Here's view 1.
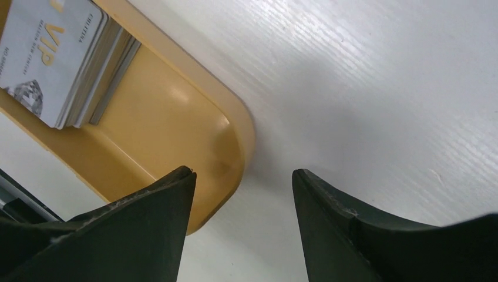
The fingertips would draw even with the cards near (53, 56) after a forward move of 55 mm.
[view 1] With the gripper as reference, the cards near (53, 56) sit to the left.
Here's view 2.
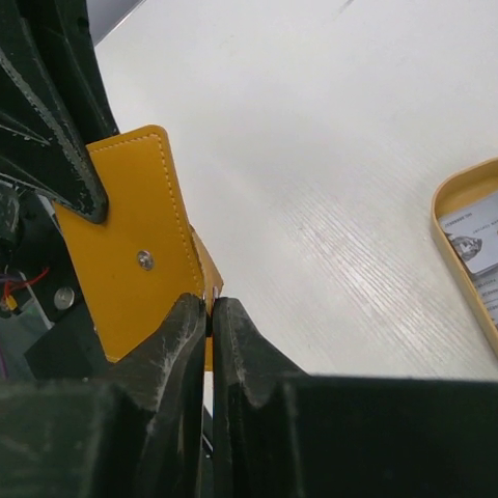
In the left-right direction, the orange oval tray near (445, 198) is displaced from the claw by 214 mm right.
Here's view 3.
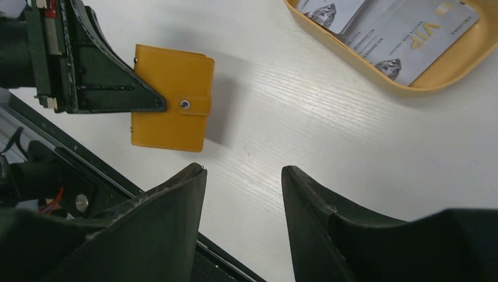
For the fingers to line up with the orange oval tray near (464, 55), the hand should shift 192 mm right.
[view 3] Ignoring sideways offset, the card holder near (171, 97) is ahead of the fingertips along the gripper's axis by 120 mm.
